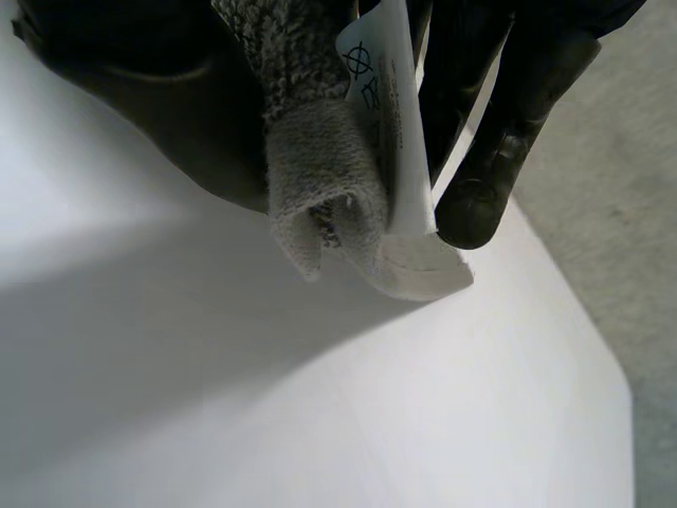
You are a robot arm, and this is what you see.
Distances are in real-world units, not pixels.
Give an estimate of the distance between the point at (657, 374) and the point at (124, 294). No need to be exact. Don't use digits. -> seventy-four centimetres
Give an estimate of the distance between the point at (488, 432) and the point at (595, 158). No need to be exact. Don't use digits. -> forty-seven centimetres
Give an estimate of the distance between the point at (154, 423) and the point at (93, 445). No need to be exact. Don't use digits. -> two centimetres
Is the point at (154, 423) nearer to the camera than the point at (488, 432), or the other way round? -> the point at (154, 423)
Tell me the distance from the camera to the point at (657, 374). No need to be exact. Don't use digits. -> sixty-two centimetres
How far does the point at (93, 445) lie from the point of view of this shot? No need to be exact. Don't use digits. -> fourteen centimetres
